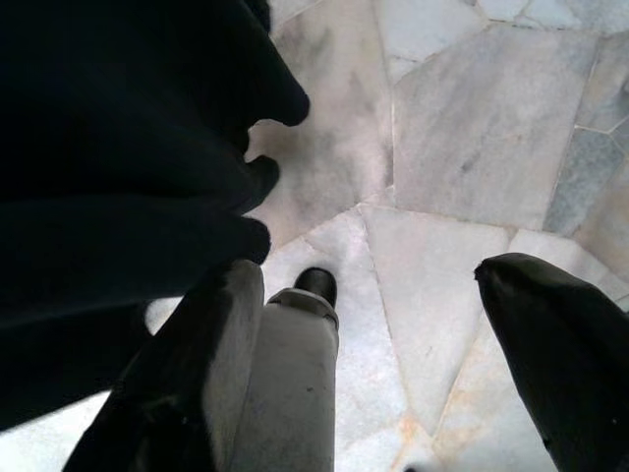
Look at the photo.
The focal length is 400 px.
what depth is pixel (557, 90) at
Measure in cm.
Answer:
59.0 cm
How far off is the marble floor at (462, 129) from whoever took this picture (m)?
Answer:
0.593 m
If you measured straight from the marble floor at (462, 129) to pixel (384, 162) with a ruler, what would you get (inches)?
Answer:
5.0 in
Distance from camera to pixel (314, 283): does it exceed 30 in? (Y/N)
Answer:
N
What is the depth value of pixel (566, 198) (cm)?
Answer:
59.5 cm
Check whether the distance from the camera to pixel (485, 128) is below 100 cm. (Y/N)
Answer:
Y
